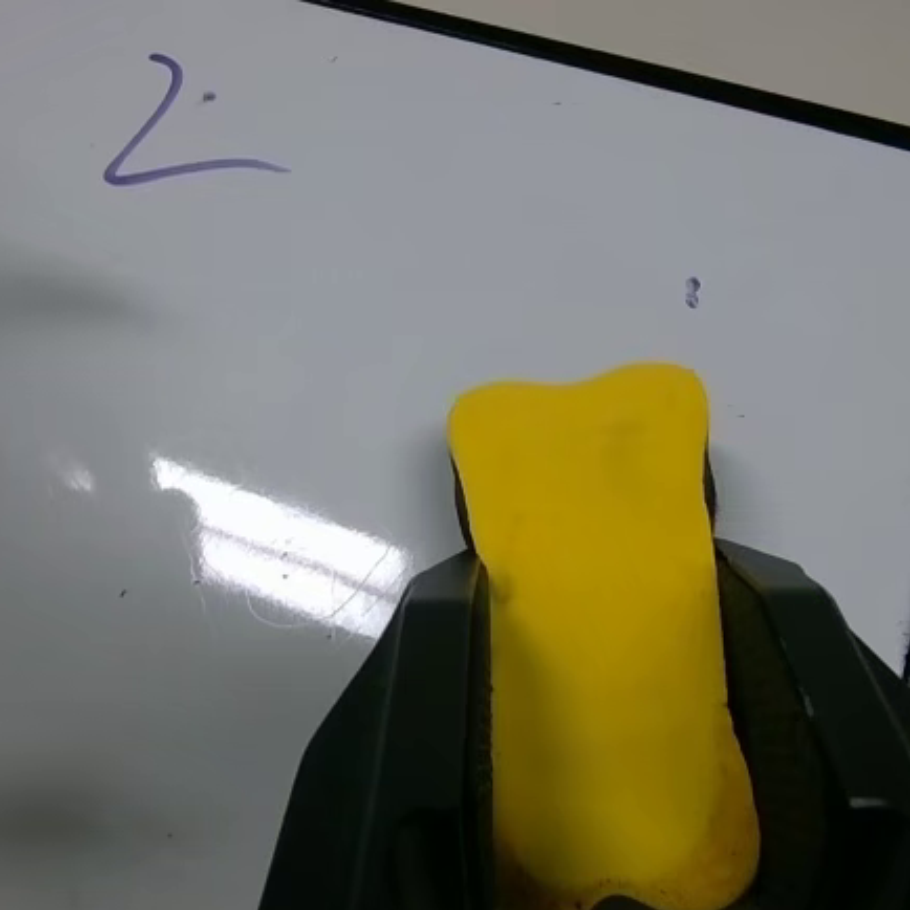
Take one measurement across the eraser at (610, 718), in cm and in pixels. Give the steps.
True size ≈ 6.3 cm
Opposite edges: (570, 383), (632, 899)
Size in the image = sqrt((632 - 570)^2 + (899 - 383)^2) = 520 px
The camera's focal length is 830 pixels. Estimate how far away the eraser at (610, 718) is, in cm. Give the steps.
Distance from the camera = focal length * true size / size in the image = 830 * 6.3 / 520 = 10.1 cm
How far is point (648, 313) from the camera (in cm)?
14.1
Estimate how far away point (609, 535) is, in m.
0.099
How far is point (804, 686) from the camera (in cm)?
7.1
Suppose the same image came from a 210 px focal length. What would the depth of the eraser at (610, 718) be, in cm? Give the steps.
Distance from the camera = focal length * true size / size in the image = 210 * 6.3 / 520 = 2.5 cm
